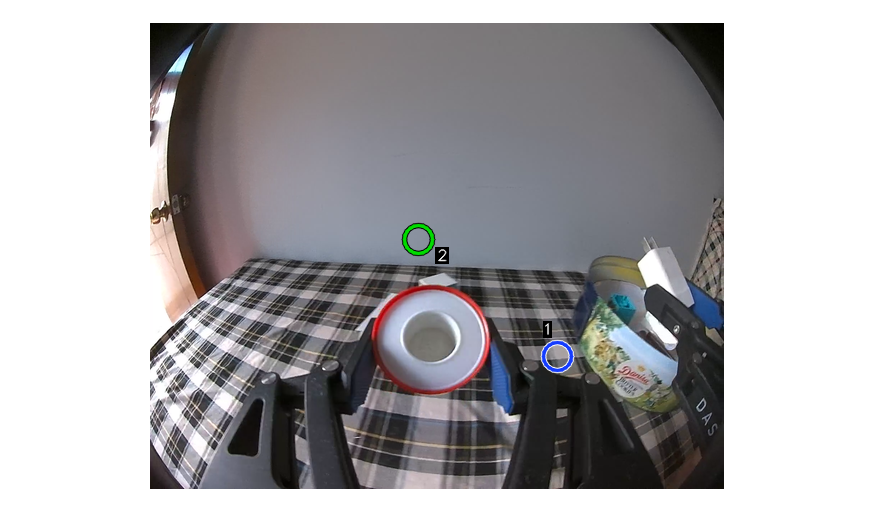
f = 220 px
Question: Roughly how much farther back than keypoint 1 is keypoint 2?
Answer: Approx. 17.5cm.

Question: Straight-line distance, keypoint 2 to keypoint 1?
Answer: Approx. 27.3cm.

